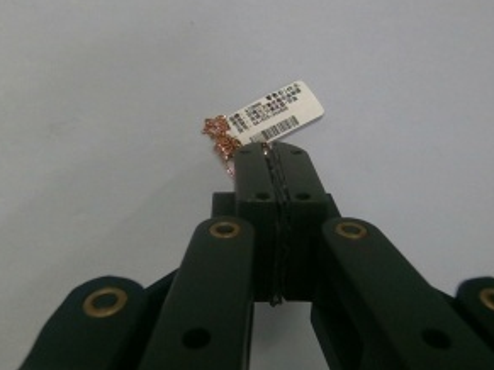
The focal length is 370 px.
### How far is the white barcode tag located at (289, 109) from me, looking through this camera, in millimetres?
122 millimetres

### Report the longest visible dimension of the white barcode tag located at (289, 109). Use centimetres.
3 centimetres

